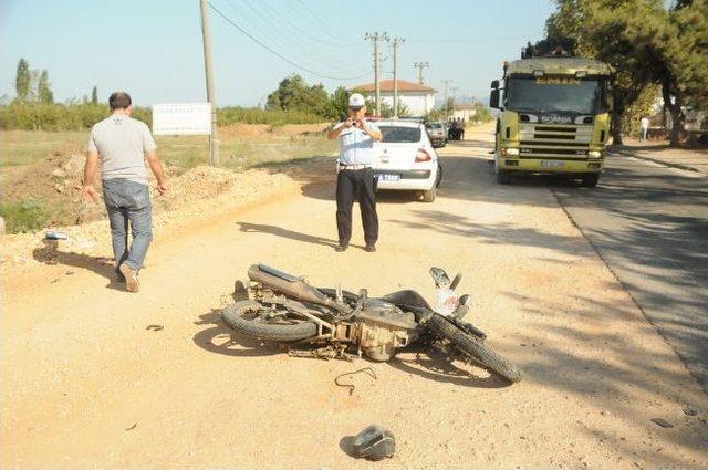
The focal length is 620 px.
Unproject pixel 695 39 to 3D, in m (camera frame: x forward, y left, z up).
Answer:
(30.19, -16.57, 9.51)

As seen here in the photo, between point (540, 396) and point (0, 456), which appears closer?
point (0, 456)

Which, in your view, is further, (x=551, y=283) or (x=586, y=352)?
(x=551, y=283)

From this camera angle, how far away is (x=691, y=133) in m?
34.0

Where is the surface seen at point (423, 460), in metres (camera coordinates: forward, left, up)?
(3.28, -0.37, -1.19)

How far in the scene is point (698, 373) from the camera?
4340mm

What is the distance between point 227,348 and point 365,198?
331cm

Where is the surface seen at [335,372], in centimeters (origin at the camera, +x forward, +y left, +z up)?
(432, 13, -95)

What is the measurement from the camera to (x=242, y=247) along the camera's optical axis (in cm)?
802

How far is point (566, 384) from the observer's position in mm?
4168

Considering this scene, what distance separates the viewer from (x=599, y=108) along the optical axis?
14195mm

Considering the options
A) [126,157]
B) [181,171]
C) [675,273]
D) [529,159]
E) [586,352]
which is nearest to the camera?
[586,352]

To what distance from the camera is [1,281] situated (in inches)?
254

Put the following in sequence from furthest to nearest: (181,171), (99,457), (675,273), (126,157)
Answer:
(181,171)
(675,273)
(126,157)
(99,457)

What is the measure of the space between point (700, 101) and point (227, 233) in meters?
30.1

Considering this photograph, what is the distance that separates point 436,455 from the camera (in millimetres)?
3334

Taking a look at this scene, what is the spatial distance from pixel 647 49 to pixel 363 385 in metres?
32.2

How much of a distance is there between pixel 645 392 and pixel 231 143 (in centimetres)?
3833

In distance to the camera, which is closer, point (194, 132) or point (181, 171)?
point (194, 132)

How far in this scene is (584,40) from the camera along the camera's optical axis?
1384 inches

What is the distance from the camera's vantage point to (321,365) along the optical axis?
4422 mm

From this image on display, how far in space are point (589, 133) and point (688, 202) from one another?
262cm

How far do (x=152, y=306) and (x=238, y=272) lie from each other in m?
1.28
